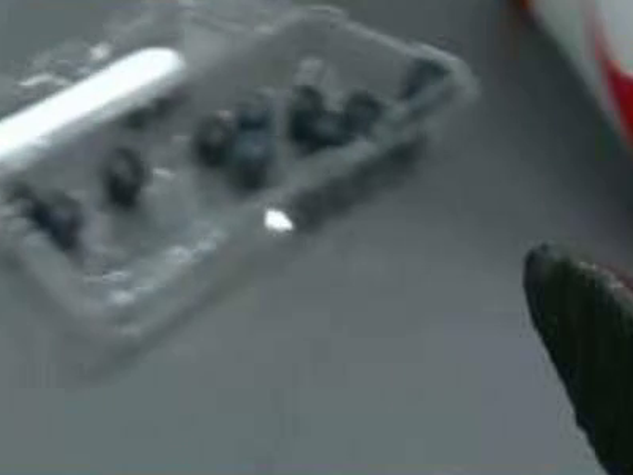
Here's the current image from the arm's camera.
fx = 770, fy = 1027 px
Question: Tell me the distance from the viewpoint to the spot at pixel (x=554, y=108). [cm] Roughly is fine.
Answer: Estimated at 40 cm.

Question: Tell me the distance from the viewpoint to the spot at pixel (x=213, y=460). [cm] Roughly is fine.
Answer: Estimated at 24 cm.

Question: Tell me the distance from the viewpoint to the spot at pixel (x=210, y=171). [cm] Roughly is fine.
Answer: Estimated at 35 cm.

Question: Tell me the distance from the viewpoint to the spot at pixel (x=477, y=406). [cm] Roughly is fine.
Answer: Estimated at 26 cm.

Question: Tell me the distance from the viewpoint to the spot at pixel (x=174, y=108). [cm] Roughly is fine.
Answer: Estimated at 40 cm.

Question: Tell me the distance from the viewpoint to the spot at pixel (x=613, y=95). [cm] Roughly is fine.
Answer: Estimated at 35 cm.

